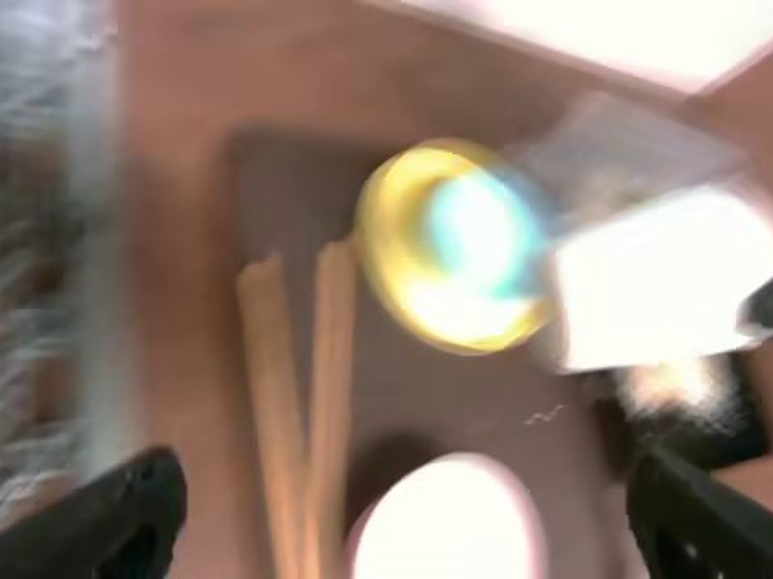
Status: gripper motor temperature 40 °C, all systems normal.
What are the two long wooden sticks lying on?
A dark, flat surface

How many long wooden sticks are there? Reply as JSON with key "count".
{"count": 2}

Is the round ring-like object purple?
No, it's yellow.

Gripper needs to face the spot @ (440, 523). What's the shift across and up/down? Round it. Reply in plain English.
Needs 0.02 meters right and 0.22 meters down to point at the spot @ (440, 523).

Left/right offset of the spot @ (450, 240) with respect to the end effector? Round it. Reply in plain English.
About 0.04 meters right, I think.

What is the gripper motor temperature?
The gripper motor temperature is 40 °C.

